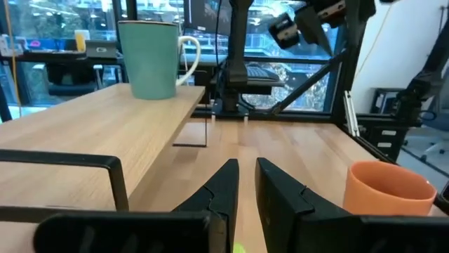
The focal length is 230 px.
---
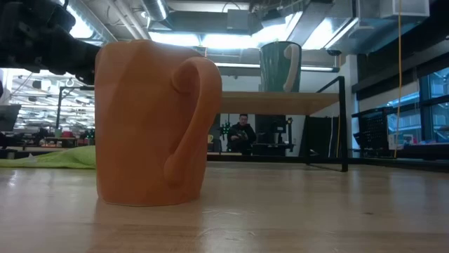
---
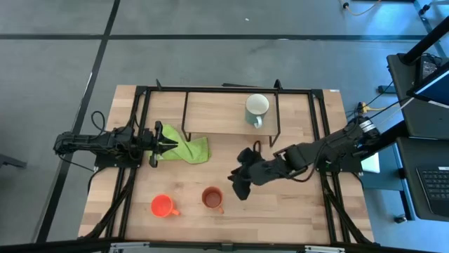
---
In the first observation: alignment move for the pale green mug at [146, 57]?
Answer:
0.137 meters to the left, 0.039 meters up
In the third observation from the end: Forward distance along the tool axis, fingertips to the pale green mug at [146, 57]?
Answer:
0.276 meters
